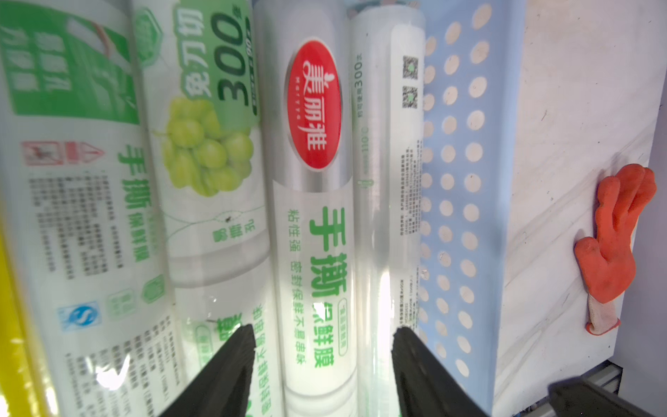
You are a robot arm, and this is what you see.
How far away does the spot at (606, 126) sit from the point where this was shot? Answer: Approximately 30.3cm.
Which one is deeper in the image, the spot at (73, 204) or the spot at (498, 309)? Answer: The spot at (498, 309).
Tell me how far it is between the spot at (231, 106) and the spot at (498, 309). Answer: Approximately 16.1cm.
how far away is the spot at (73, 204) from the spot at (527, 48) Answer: Approximately 34.3cm.
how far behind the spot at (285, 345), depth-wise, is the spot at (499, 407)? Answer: Approximately 16.8cm.
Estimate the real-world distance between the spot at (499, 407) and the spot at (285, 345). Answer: Approximately 32.8cm.
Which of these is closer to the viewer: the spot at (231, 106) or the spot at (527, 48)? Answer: The spot at (231, 106).
